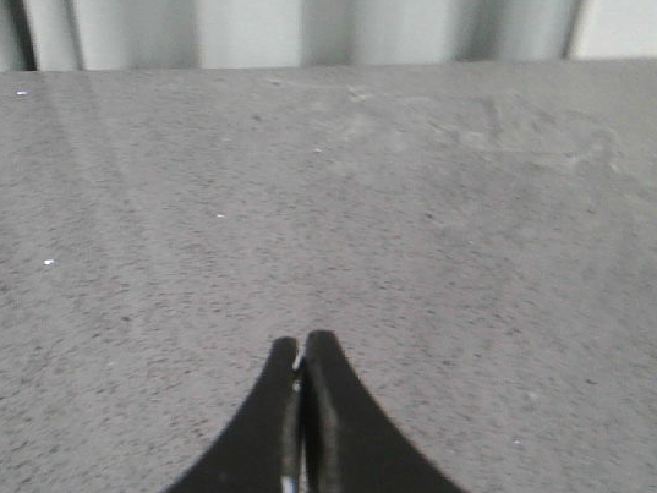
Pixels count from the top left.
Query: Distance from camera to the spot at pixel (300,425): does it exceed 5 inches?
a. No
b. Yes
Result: a.
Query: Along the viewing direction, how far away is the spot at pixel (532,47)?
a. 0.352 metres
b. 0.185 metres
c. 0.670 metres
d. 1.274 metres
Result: c.
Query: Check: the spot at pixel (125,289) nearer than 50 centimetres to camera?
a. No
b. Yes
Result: b.
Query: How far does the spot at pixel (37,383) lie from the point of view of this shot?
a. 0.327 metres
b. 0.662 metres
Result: a.
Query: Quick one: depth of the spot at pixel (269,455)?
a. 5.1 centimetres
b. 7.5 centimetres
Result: b.
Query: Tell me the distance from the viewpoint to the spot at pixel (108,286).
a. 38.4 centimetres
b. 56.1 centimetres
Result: a.
